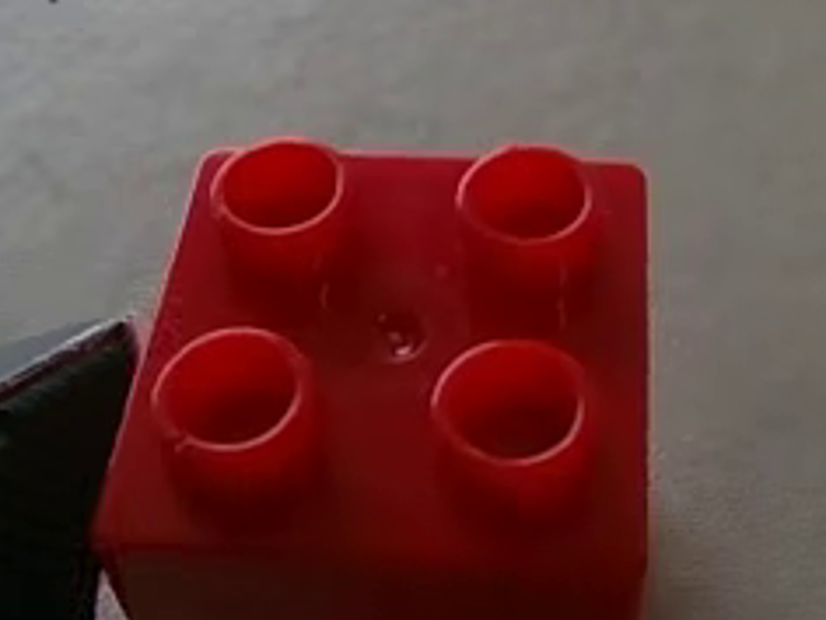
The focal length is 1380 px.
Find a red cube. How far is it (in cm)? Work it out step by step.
Position in the image: (393, 474)
Endpoints: (112, 459), (650, 479)
Span in the image = √((650 − 112)² + (479 − 459)²) = 538 px
Real span ≈ 3.2 cm
Distance from the camera = focal length × real span / span in the image = 1380 × 3.2 / 538 = 8.2 cm
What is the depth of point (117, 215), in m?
0.139
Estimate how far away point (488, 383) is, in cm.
8.4
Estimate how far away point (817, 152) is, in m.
0.144
